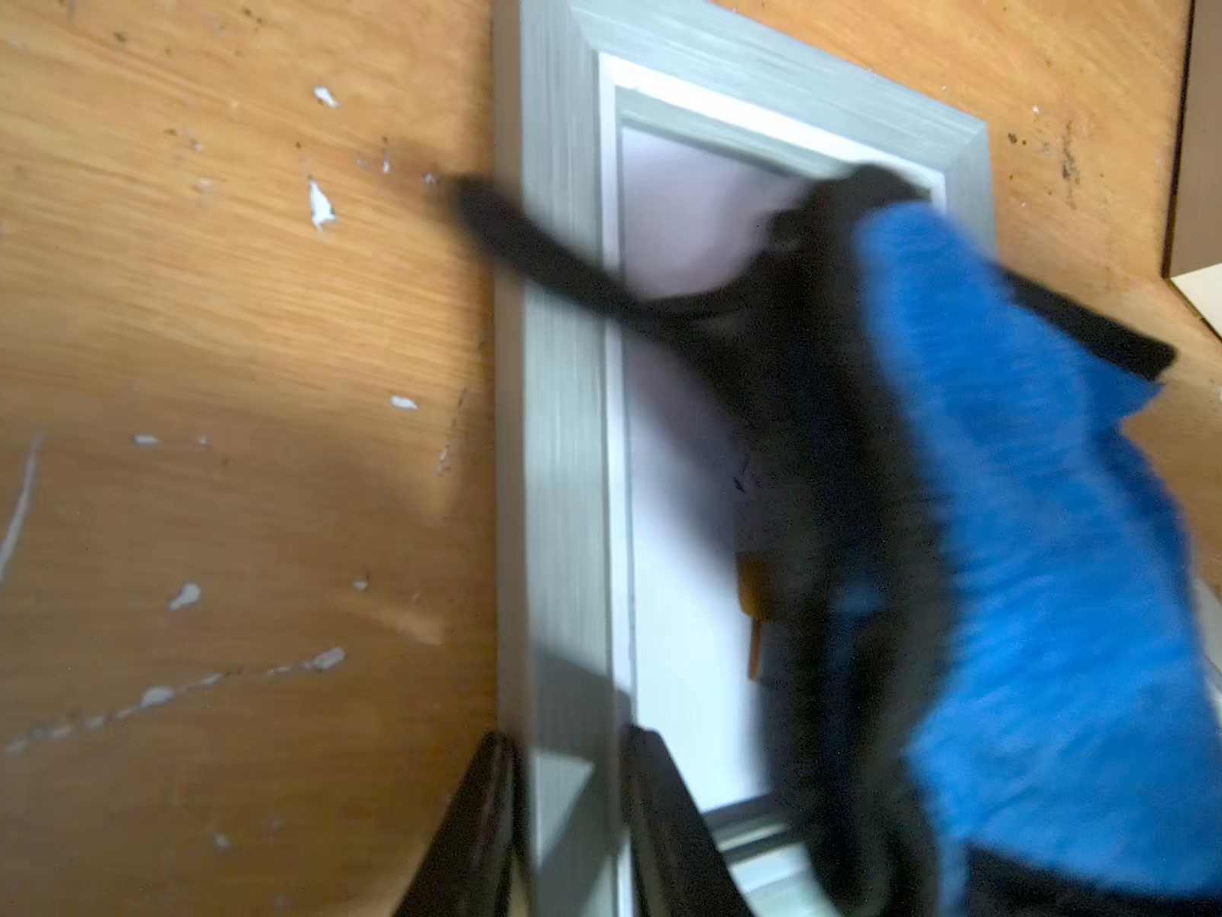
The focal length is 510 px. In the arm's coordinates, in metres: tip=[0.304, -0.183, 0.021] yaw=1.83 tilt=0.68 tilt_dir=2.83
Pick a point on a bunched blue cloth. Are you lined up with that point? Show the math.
Bunched blue cloth: pixel (1041, 557)
Spot straight below the gripper: (550, 747)
Error right in the picture ≈ 0.078 m
Error up in the picture ≈ 0.033 m
Picture right, in the arm's axes = (cos(yaw), sin(yaw)) = (cos(1.83), sin(1.83)) = (-0.256, 0.967)
Picture up, in the arm's axes = (-sin(yaw), cos(yaw)) = (-0.967, -0.256)
Move = error right · picture right + error up · picture up = 0.078 · (-0.256, 0.967) + 0.033 · (-0.967, -0.256) = (-0.052, 0.067) m
New position = tip + move = (0.304, -0.183) + (-0.052, 0.067) = (0.252, -0.116) m
Distance to move = √((-0.052)² + 0.067²) = 0.085 m
Lined up (within 0.02 m)? 0.085 ≥ 0.02, so no
